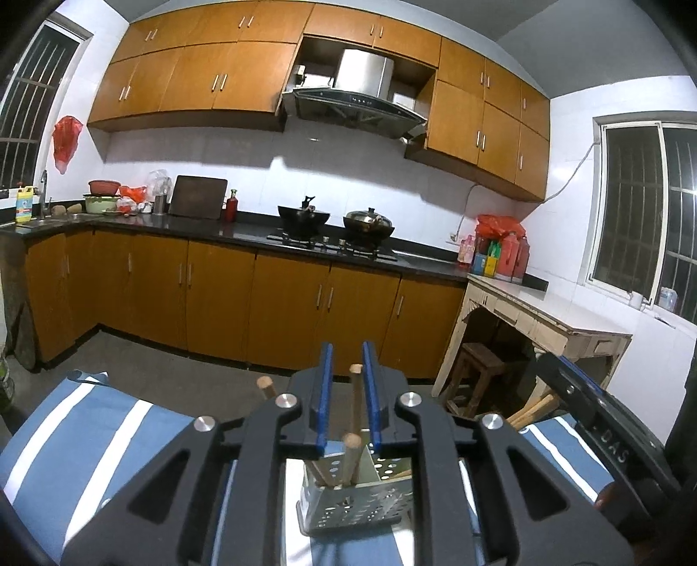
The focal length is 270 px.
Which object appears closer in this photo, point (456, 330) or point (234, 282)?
point (234, 282)

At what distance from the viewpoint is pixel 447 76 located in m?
1.29

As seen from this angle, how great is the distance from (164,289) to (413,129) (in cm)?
178.2

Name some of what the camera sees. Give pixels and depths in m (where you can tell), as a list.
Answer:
- perforated metal utensil holder (355, 501): 0.182 m
- wooden handle (356, 401)
- wooden stool (479, 375)
- worn white table (549, 314): 0.792 m

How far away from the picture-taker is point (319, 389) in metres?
0.09

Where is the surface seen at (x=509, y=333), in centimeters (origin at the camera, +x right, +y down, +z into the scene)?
(105.3, 31.9, 149.5)

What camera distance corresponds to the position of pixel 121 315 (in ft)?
4.06

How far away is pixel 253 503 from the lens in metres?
0.04

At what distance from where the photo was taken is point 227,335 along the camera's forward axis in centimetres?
136.9

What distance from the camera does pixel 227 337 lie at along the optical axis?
1.37 m

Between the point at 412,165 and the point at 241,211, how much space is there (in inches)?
50.47

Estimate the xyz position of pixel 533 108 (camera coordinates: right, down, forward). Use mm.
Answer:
(1504, -1423, 1406)

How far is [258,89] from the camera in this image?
1.19 meters

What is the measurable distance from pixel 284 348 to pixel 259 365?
0.709ft

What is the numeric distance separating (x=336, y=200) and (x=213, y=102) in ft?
3.56

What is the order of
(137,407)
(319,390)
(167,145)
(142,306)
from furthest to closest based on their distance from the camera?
(167,145) → (142,306) → (137,407) → (319,390)

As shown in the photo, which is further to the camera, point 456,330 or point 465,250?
point 465,250

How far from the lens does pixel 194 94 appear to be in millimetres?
1130
